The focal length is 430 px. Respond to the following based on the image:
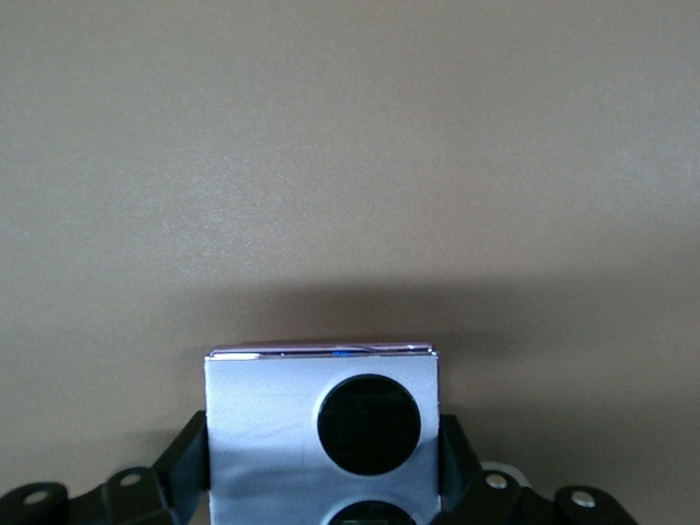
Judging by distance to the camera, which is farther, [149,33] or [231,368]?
[149,33]

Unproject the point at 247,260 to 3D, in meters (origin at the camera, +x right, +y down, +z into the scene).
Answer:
(-0.039, -0.002, 0.155)

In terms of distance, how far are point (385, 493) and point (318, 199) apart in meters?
0.101

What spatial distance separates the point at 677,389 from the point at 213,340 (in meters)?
0.182

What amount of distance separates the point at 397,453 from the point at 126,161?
136 mm

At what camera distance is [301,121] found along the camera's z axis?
15.5 centimetres

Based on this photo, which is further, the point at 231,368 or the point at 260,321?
the point at 260,321

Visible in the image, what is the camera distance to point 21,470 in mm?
152

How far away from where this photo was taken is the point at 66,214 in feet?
0.492

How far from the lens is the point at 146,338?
0.153 metres

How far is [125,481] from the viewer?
107 mm

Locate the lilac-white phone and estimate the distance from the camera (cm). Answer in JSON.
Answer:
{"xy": [283, 422], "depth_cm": 12.9}

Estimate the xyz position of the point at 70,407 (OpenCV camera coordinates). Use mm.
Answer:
(-102, 51, 152)

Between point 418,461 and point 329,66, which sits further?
point 329,66

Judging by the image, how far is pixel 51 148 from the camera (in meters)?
0.149

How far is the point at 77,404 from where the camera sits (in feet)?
0.499

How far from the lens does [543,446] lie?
0.537 ft

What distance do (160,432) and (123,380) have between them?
0.024 m
